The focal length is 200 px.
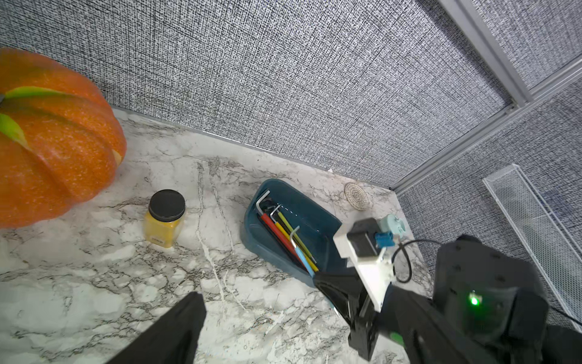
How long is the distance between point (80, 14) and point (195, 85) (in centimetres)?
18.3

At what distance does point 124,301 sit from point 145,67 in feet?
1.285

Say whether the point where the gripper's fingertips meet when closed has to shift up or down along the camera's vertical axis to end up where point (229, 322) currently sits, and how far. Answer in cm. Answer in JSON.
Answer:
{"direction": "down", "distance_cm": 16.1}

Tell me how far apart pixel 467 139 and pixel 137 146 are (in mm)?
969

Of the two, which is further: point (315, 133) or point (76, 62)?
point (315, 133)

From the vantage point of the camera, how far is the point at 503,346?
164mm

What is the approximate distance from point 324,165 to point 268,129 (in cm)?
24.6

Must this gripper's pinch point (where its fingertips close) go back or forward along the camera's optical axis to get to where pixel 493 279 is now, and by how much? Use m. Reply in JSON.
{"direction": "forward", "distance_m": 0.058}

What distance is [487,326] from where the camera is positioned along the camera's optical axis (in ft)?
0.529

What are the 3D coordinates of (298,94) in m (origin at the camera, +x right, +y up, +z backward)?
(0.004, 0.210, -0.500)

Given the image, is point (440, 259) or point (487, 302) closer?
point (487, 302)

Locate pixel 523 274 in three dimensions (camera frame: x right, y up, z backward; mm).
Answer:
(170, -63, -152)

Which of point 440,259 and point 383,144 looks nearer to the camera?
point 440,259

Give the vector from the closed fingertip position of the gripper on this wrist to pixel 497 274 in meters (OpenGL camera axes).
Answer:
(0.154, -0.013, -0.061)

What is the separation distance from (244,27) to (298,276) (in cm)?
46.3

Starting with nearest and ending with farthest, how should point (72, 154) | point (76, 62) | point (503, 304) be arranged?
point (503, 304) → point (72, 154) → point (76, 62)

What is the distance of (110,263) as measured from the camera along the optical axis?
0.296 metres

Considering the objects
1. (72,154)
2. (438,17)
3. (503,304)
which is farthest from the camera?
(438,17)

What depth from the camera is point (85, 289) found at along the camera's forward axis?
27.1 centimetres

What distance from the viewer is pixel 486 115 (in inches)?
26.00

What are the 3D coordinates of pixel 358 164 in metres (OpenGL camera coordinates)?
(0.225, 0.072, -0.744)

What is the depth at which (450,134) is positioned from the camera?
708 mm

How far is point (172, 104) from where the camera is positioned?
462 mm

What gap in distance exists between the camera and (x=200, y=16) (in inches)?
14.12

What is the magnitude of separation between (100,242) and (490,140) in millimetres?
1030

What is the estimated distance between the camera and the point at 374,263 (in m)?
0.219

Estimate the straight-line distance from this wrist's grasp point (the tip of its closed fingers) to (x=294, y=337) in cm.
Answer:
35.2
